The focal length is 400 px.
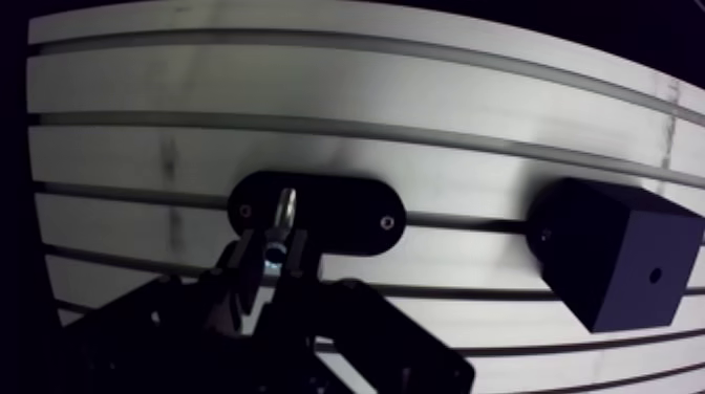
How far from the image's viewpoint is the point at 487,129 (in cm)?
22.5

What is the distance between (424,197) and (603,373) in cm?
24.9

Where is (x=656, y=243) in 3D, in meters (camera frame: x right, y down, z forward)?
(0.170, 0.020, 0.174)

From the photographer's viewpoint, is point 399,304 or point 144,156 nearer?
point 144,156

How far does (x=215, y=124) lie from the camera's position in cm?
22.9

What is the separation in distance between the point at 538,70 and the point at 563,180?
7.3 cm

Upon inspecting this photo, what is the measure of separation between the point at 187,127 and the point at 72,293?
0.563 feet

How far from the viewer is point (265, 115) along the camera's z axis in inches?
8.98

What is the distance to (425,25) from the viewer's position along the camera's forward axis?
0.207 m

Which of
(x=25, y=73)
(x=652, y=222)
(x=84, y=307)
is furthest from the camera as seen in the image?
(x=84, y=307)

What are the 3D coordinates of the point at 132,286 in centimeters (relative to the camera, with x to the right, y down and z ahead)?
(-15.6, 5.7, 25.7)

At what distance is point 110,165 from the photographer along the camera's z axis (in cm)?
22.9

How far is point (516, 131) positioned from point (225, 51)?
0.585 ft

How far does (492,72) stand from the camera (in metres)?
0.215

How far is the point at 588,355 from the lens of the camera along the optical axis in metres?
0.281

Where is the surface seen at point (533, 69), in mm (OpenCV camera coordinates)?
(115, -86, 220)

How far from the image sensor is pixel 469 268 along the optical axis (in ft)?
0.830

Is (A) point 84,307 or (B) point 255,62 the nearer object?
(B) point 255,62

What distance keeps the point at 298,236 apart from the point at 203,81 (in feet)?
0.382

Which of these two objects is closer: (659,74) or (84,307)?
(659,74)

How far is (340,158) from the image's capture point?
23.1 cm

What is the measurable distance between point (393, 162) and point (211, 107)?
0.112 meters

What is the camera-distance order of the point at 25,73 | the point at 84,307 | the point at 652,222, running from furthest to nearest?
the point at 84,307 > the point at 25,73 > the point at 652,222
